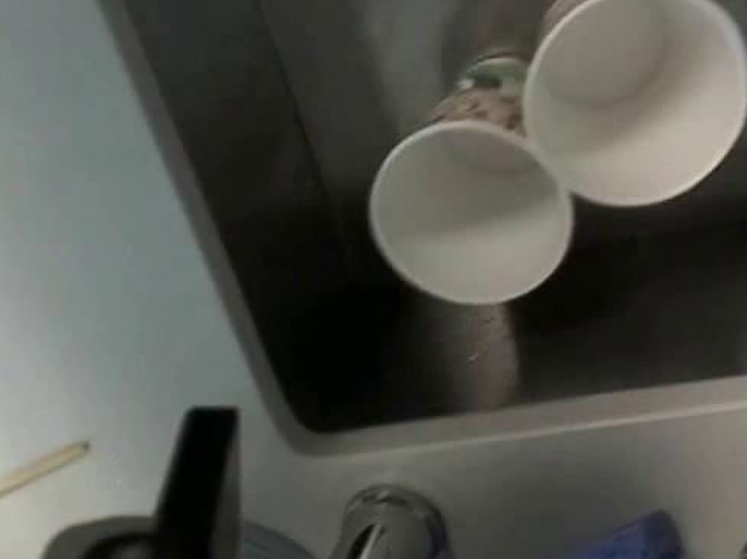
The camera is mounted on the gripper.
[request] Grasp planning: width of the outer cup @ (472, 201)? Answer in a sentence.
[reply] My estimate is 8.0 centimeters.
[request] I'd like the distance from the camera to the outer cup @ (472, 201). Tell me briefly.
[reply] Close to 51.6 centimeters.
